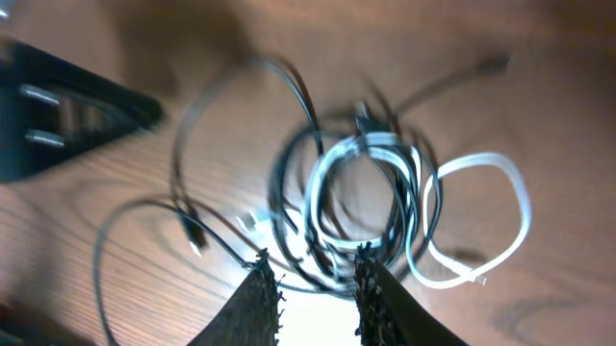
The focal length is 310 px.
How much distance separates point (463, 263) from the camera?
248 millimetres

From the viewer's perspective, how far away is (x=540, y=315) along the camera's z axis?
0.776 ft

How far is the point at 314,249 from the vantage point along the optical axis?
0.914 feet

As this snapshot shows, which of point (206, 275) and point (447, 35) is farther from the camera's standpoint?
point (206, 275)

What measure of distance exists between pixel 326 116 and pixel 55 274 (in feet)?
1.181

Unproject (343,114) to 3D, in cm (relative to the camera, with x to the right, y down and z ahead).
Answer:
(3.2, -4.8, 26.6)

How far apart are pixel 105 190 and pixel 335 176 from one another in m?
0.249

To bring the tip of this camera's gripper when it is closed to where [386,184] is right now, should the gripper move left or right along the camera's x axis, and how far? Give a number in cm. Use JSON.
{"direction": "right", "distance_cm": 6.8}

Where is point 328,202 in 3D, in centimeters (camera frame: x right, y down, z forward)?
(2.1, 2.7, 27.3)

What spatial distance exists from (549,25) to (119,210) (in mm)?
416

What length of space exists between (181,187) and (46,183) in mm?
178

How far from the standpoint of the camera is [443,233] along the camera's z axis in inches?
9.88

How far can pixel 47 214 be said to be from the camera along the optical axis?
355 millimetres

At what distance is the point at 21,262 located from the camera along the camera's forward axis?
0.369 metres

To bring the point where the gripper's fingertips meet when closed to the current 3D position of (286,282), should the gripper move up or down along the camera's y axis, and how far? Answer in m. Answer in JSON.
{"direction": "down", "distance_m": 0.067}

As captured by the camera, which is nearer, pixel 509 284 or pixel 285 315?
pixel 509 284

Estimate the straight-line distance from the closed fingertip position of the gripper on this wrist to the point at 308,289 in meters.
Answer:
0.201

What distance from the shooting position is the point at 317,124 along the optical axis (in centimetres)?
27.2

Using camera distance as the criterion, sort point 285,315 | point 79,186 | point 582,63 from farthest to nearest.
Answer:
point 79,186 → point 285,315 → point 582,63

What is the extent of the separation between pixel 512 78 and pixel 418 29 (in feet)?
0.263

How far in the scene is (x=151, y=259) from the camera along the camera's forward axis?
323 millimetres

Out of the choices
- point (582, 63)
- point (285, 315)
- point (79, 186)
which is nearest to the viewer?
point (582, 63)

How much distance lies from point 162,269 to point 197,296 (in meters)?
0.047

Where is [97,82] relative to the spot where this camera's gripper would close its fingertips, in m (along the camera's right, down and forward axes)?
(-0.114, -0.084, 0.076)

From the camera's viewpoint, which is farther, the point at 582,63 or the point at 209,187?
the point at 209,187

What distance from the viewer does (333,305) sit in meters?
0.277

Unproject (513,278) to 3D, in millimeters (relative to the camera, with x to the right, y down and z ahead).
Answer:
(162, 83, 240)
